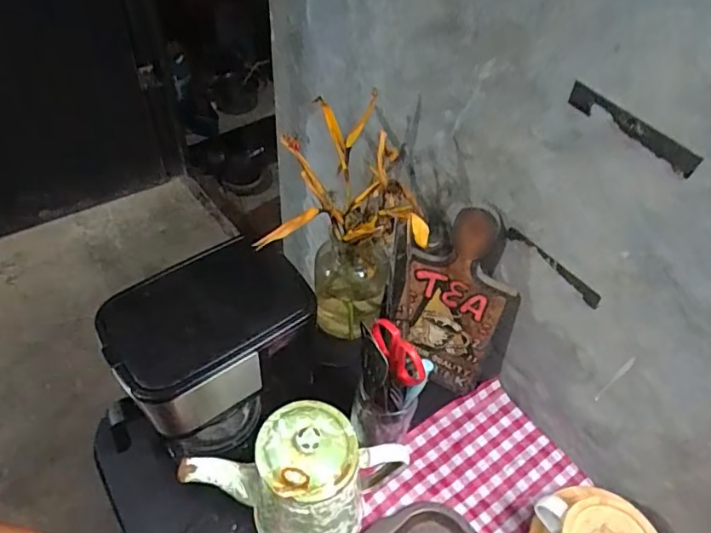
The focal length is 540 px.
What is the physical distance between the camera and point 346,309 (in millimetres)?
805

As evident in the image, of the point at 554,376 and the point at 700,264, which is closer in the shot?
the point at 700,264

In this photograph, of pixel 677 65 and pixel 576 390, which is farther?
pixel 576 390

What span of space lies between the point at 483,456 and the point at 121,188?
1.68m

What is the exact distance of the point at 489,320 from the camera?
0.69 meters

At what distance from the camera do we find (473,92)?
0.58 metres

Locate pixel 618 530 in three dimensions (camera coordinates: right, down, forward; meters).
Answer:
(0.277, 0.278, 0.569)

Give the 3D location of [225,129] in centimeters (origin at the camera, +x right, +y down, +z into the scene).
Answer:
(-61.4, -64.6, 254.1)

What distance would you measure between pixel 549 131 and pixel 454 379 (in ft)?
1.26

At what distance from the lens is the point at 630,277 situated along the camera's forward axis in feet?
1.72

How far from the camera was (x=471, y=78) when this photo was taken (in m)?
0.58

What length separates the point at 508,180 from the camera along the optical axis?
601 millimetres

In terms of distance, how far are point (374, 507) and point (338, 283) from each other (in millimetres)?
301

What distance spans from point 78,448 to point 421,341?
1.22 m

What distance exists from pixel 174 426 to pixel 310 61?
1.964 feet

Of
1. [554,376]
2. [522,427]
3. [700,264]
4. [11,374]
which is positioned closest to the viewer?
[700,264]

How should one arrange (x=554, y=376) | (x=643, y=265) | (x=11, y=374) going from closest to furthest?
(x=643, y=265), (x=554, y=376), (x=11, y=374)

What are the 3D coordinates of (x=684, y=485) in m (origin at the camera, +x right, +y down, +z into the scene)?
(0.360, 0.240, 0.593)

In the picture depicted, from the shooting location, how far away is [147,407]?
1.600 ft

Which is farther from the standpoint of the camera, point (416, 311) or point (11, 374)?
point (11, 374)

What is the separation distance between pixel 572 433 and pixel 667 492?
12.2 centimetres

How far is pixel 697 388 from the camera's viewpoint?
1.717 ft

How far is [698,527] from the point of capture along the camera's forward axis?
607 millimetres
